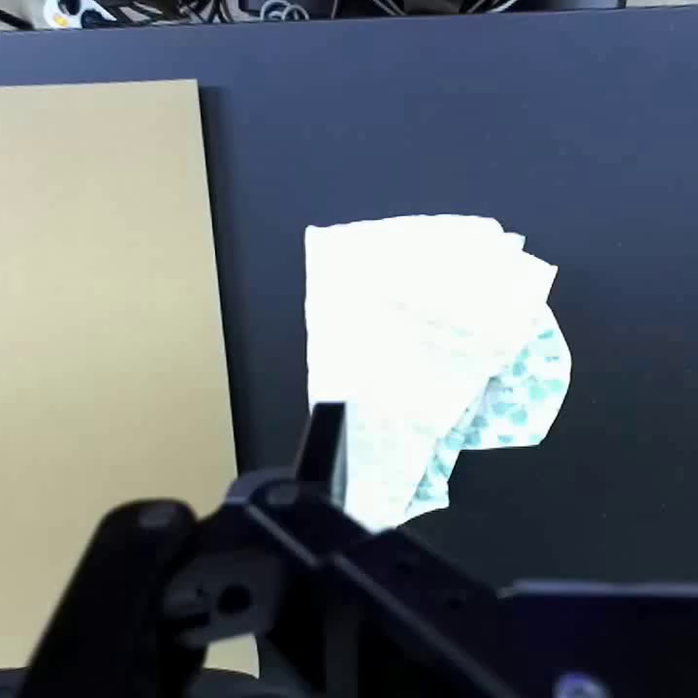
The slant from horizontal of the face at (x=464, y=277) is 20°.
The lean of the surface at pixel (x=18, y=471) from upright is 90°.
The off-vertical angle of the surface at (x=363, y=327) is 79°.
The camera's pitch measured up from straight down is 18°.
